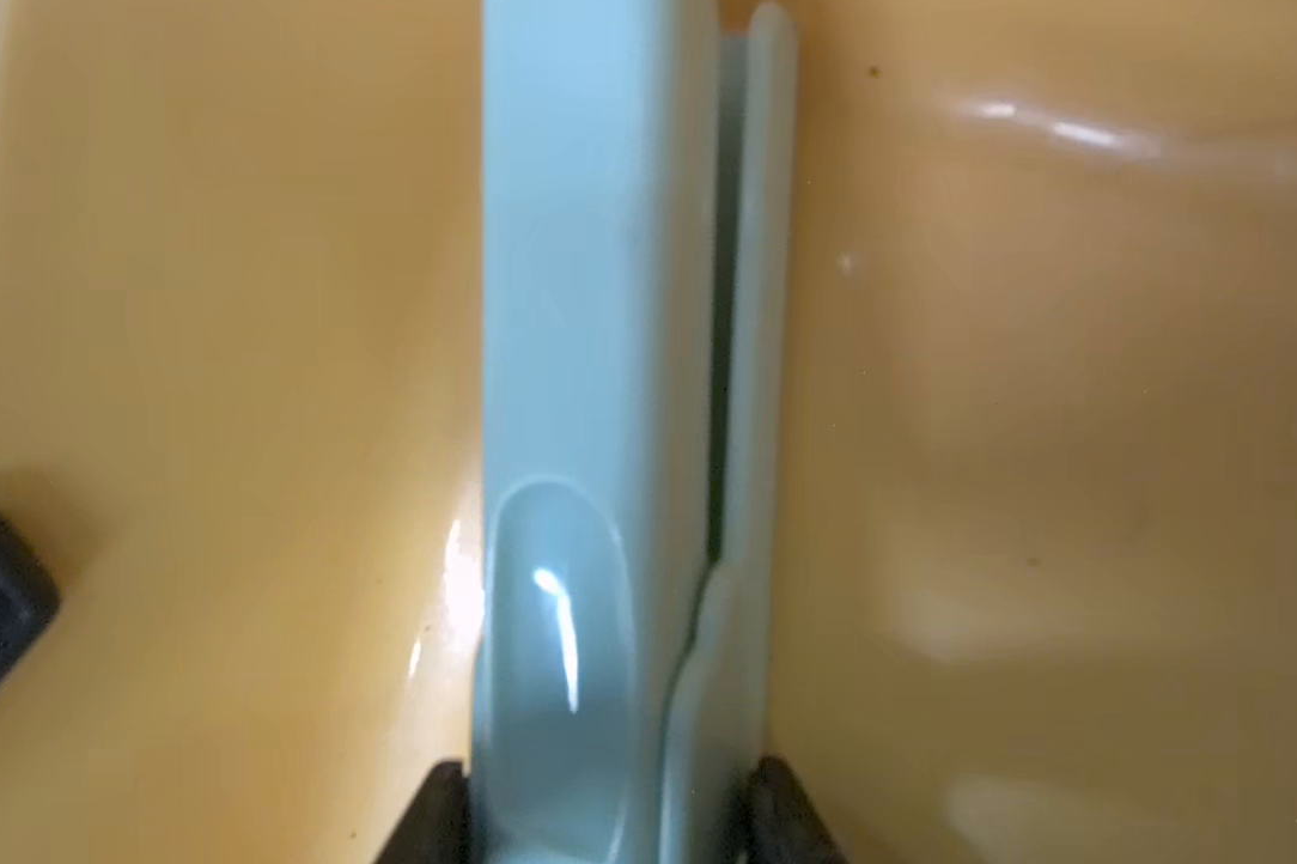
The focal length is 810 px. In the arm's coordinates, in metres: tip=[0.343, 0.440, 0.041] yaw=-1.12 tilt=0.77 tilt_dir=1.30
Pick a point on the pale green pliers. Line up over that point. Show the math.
Pale green pliers: at (596, 261)
Spot straight below the gripper: (617, 811)
Error right in the picture ≈ 0.012 m, after correcting for the viewing angle (in raw pixels, the point is left of the landing spot)
Error up in the picture ≈ 0.057 m
Picture right, in the arm's axes = (cos(yaw), sin(yaw)) = (cos(-1.12), sin(-1.12)) = (0.436, -0.900)
Picture up, in the arm's axes = (-sin(yaw), cos(yaw)) = (0.900, 0.436)
Move = error right × picture right + error up × picture up = 0.012 × (0.436, -0.900) + 0.057 × (0.900, 0.436) = (0.057, 0.014) m
Target = tip + move = (0.343, 0.440) + (0.057, 0.014) = (0.400, 0.454) m
Distance to move = √(0.057² + 0.014²) = 0.059 m
Lined up to begin with (within 0.02 m)? 0.059 ≥ 0.02, so no
